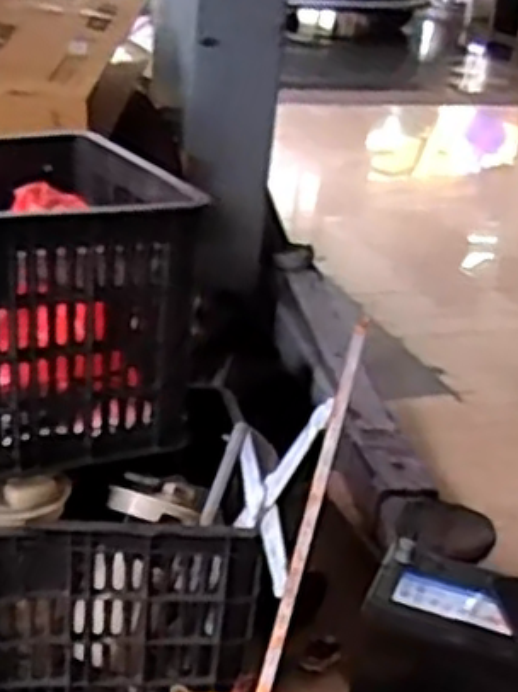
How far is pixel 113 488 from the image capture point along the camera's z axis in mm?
1121

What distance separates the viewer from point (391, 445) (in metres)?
1.544

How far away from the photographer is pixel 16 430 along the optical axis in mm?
1022

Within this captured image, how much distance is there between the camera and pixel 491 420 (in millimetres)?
2020

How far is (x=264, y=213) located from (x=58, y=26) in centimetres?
51.0

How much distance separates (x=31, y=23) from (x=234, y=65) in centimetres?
37.3

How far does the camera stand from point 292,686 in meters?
1.162

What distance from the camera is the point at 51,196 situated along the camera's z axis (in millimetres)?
1114

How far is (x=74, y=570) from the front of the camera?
0.978 m

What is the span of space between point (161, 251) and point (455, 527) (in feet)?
1.812

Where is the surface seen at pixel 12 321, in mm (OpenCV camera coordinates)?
(-245, -24, 978)

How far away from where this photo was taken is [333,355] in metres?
1.796

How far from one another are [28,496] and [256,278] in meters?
0.973

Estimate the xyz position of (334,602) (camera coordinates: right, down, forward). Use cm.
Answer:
(9.8, 33.3, 126.6)

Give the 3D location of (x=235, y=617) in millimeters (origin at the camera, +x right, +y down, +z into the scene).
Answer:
(-24, 286, 1017)

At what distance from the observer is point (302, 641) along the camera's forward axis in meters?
1.245
